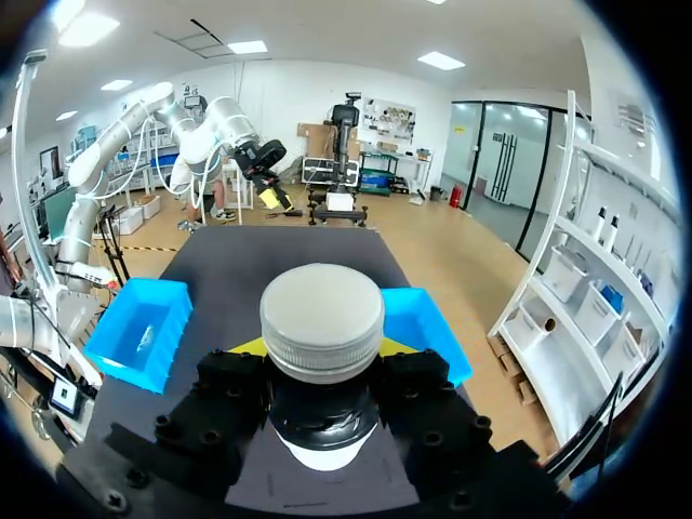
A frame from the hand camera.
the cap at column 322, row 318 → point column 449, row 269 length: 2.3 m.
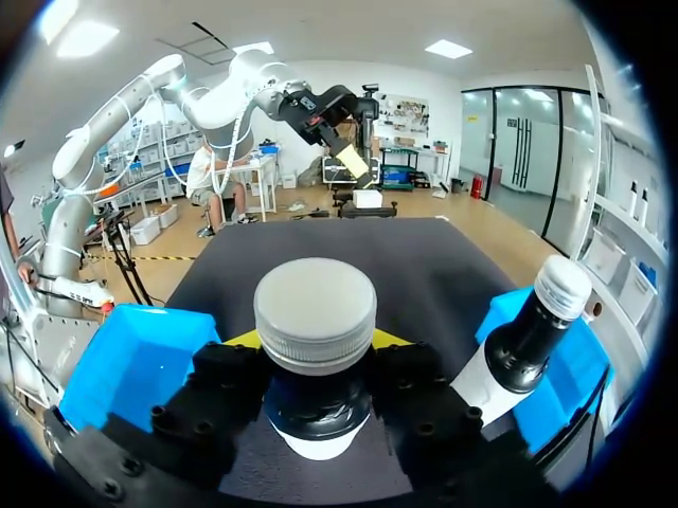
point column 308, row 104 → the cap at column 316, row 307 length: 0.3 m.
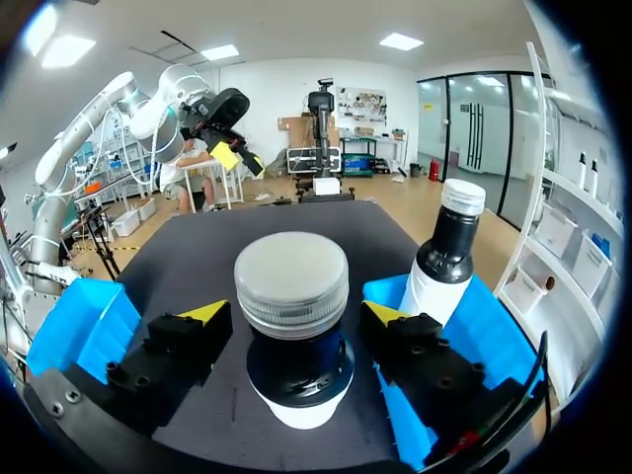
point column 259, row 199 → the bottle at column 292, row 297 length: 2.9 m.
